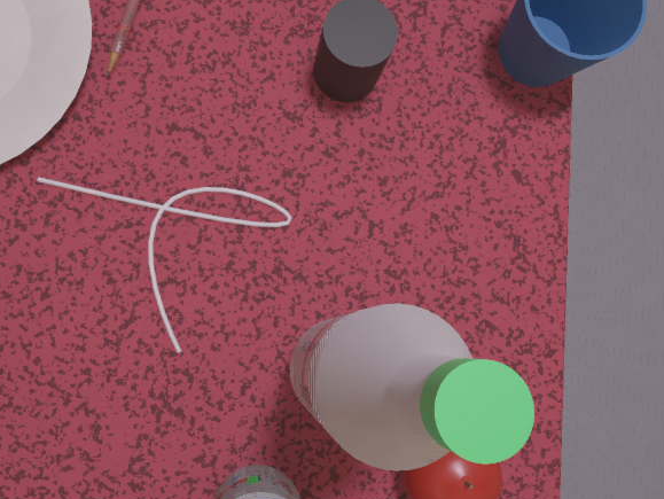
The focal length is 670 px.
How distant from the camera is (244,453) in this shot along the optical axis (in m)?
0.479

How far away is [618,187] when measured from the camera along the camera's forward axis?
1.305 metres

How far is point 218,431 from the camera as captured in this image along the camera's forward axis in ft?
1.572

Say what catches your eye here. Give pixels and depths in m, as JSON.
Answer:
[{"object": "cup", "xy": [571, 13], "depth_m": 0.534}, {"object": "pen", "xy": [129, 16], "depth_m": 0.503}]

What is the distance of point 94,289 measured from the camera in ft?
1.579

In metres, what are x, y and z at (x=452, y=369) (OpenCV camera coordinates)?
(0.035, 0.036, 0.201)

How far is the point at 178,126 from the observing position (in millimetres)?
505

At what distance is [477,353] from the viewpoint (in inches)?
20.11

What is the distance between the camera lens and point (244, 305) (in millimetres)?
494

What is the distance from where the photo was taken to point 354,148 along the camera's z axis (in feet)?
1.708
